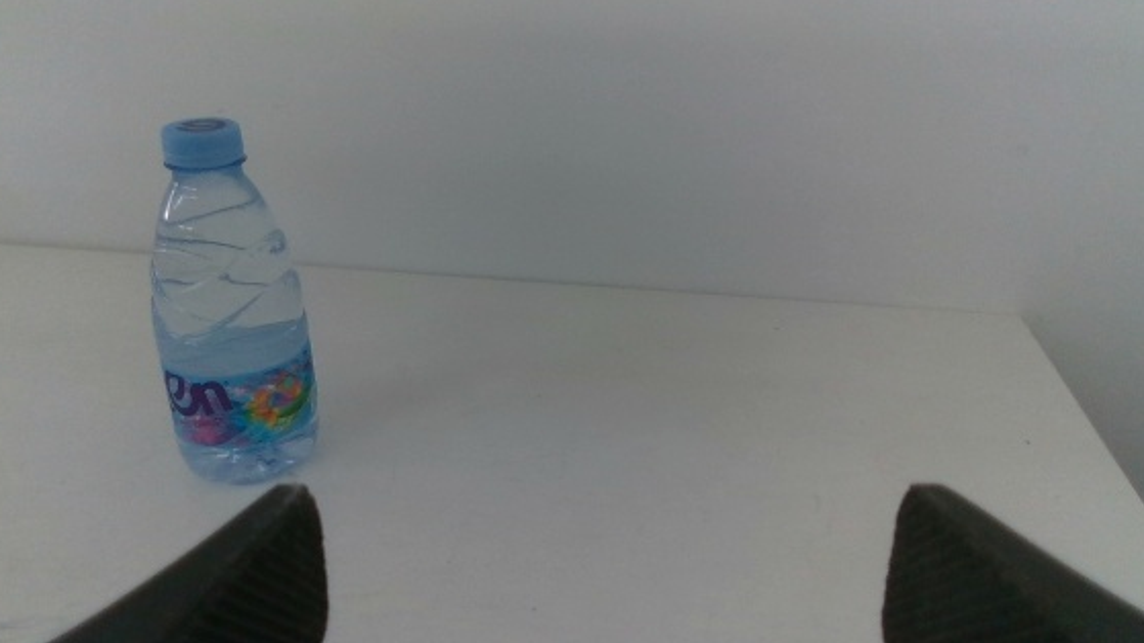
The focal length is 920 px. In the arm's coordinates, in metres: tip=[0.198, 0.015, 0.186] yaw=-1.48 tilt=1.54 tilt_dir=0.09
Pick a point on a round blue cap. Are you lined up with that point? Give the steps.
Round blue cap: pixel (201, 140)
Where the gripper would land if it went straight down: below the picture
Offset right in the picture ≈ -0.153 m
Offset up in the picture ≈ 0.280 m
Picture right, in the arm's axes = (cos(yaw), sin(yaw)) = (cos(-1.48), sin(-1.48)) = (0.091, -0.996)
Picture up, in the arm's axes = (-sin(yaw), cos(yaw)) = (0.996, 0.091)
Move = offset right * picture right + offset up * picture up = -0.153 * (0.091, -0.996) + 0.280 * (0.996, 0.091) = (0.265, 0.178) m
Target = tip + move = (0.198, 0.015) + (0.265, 0.178) = (0.463, 0.193) m
Distance to move = sqrt(0.265^2 + 0.178^2) = 0.319 m
Lined up (within 0.02 m)? 0.319 >= 0.02, so no
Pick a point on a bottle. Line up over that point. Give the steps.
Bottle: pixel (228, 306)
Where the gripper would land if it went straight down: below the picture
Offset right in the picture ≈ -0.149 m
Offset up in the picture ≈ 0.272 m
Picture right, in the arm's axes = (cos(yaw), sin(yaw)) = (cos(-1.48), sin(-1.48)) = (0.091, -0.996)
Picture up, in the arm's axes = (-sin(yaw), cos(yaw)) = (0.996, 0.091)
Move = offset right * picture right + offset up * picture up = -0.149 * (0.091, -0.996) + 0.272 * (0.996, 0.091) = (0.257, 0.173) m
Target = tip + move = (0.198, 0.015) + (0.257, 0.173) = (0.455, 0.188) m
Distance to move = sqrt(0.257^2 + 0.173^2) = 0.310 m
Lined up to begin with (within 0.02 m)? 0.310 >= 0.02, so no
